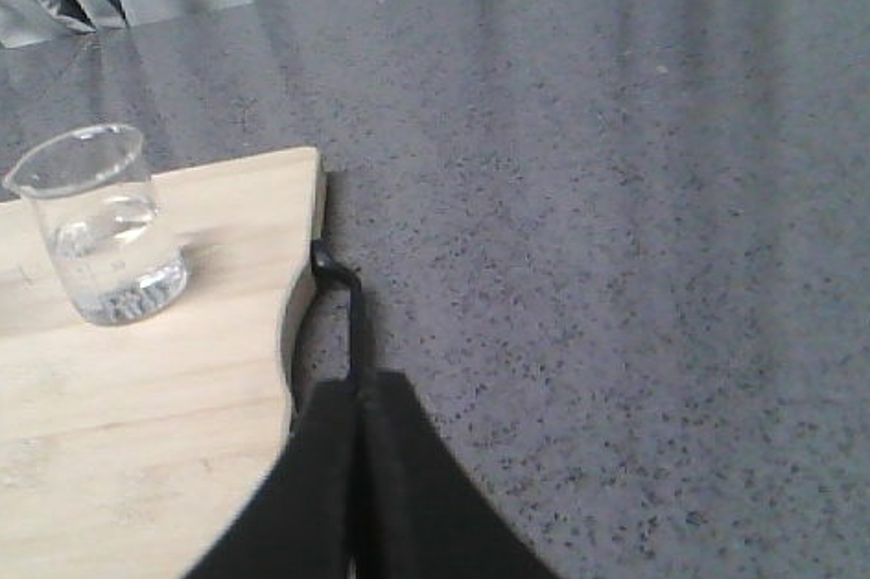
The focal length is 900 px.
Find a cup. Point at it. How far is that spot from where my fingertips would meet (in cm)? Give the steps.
Where the fingertips would meet: at (372, 441), depth ≈ 11.7 cm
Cup: at (122, 253), depth ≈ 33.2 cm
Ahead = object depth - fingertip depth = 33.2 - 11.7 = 21.5 cm
Right of the fingertips ≈ -9.1 cm
Down from the fingertips ≈ -1.1 cm
Distance = √(ahead² + right² + down²) = √(21.5² + (-9.1)² + (-1.1)²) = 23.4 cm
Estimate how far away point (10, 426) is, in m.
0.308
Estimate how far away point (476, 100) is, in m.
0.494
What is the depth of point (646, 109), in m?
0.441
